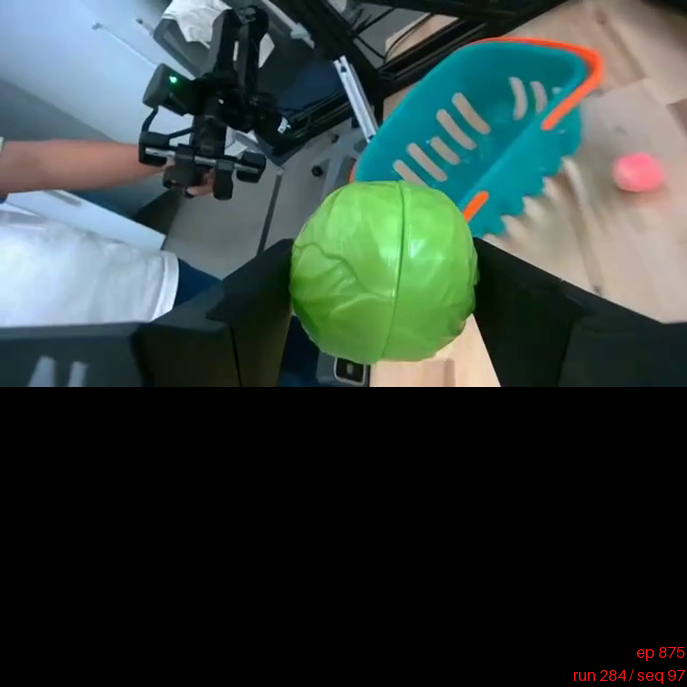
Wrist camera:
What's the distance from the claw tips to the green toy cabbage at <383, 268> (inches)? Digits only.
1.1

